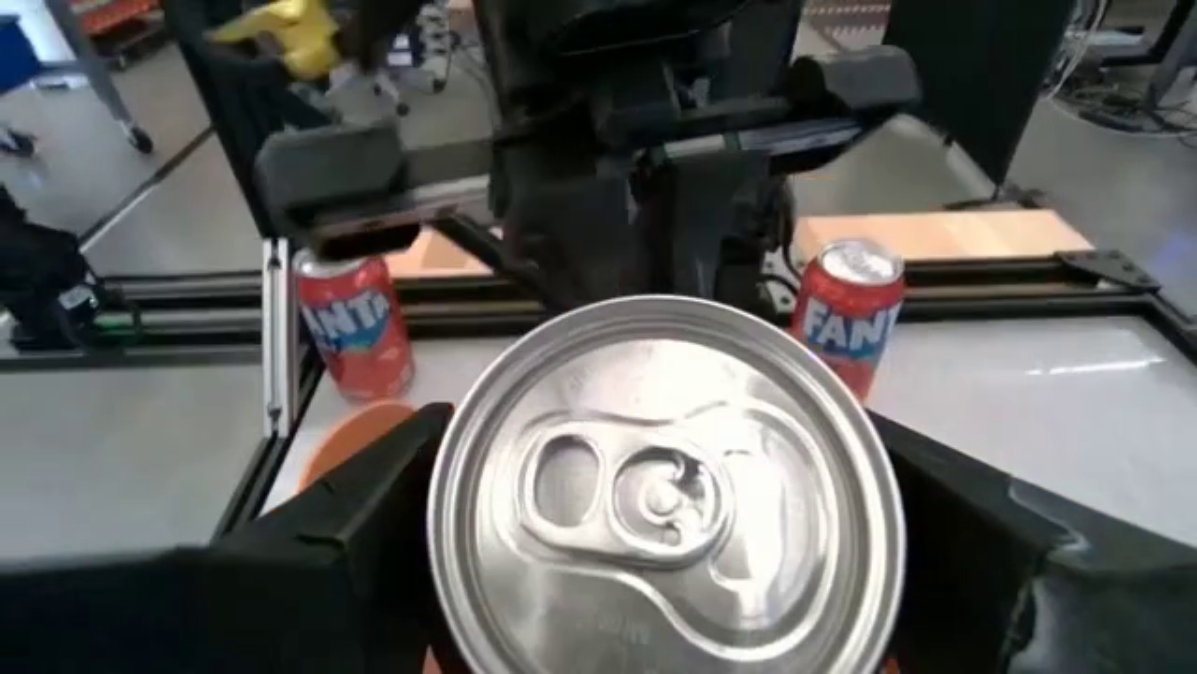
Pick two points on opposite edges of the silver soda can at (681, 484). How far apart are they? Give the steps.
Physical size: about 5.8 cm
Endpoints: (432, 484), (894, 484)
Size in the image = 894 - 432 = 462 px
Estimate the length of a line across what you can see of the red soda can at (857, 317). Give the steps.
Physical size: about 6.4 cm
Endpoints: (798, 294), (891, 330)
Size in the image = sqrt((891 - 798)^2 + (330 - 294)^2) = 100 px
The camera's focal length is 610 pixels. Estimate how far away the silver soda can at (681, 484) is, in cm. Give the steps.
Depth = focal length * physical size / size in the image = 610 * 5.8 / 462 = 7.7 cm
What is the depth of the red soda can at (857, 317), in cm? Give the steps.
Depth = focal length * physical size / size in the image = 610 * 6.4 / 100 = 39.0 cm
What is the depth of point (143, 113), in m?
3.11
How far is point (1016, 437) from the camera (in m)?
0.45
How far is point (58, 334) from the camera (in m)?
0.55
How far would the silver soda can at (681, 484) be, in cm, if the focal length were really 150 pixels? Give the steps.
Depth = focal length * physical size / size in the image = 150 * 5.8 / 462 = 1.9 cm
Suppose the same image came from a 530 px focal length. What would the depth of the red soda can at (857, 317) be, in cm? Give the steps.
Depth = focal length * physical size / size in the image = 530 * 6.4 / 100 = 33.9 cm
